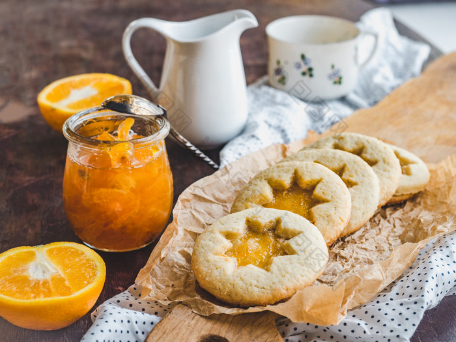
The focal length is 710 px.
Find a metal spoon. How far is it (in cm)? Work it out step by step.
Location: (151, 110)
Edges: (113, 96), (217, 165)
Size in the image = sqrt((217 - 113)^2 + (165 - 96)^2) = 125 px
Actual size ≈ 7.9 cm
Distance = focal length * actual size / size in the image = 710 * 7.9 / 125 = 44.9 cm
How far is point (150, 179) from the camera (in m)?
0.43
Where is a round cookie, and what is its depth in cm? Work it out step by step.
Location: (250, 248)
Edges: (191, 265), (327, 248)
Size in the image = sqrt((327 - 191)^2 + (265 - 248)^2) = 137 px
Actual size ≈ 7.8 cm
Distance = focal length * actual size / size in the image = 710 * 7.8 / 137 = 40.4 cm
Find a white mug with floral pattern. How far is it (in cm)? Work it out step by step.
Location: (315, 56)
Edges: (270, 52), (370, 58)
Size in the image = sqrt((370 - 270)^2 + (58 - 52)^2) = 100 px
Actual size ≈ 8.7 cm
Distance = focal length * actual size / size in the image = 710 * 8.7 / 100 = 61.8 cm
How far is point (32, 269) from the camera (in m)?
0.40
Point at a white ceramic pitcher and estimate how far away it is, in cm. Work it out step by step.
Location: (199, 75)
Edges: (187, 21), (216, 145)
Size in the image = sqrt((216 - 187)^2 + (145 - 21)^2) = 127 px
Actual size ≈ 9.6 cm
Distance = focal length * actual size / size in the image = 710 * 9.6 / 127 = 53.7 cm
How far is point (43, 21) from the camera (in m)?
0.82
